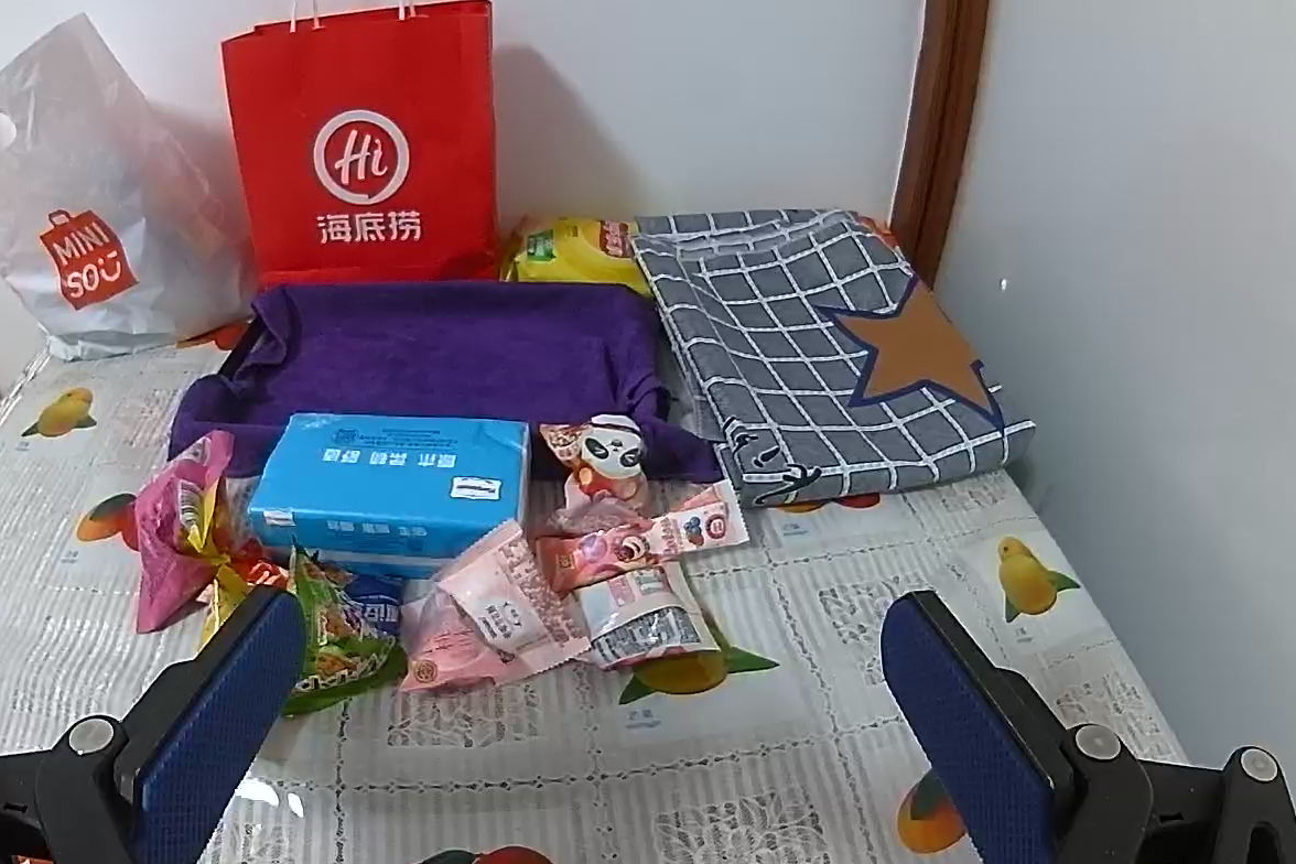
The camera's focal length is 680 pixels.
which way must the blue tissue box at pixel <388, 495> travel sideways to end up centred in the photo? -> right
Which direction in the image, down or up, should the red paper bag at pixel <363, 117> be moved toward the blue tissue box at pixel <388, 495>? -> down
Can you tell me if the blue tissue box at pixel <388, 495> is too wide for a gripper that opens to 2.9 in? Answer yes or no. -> yes
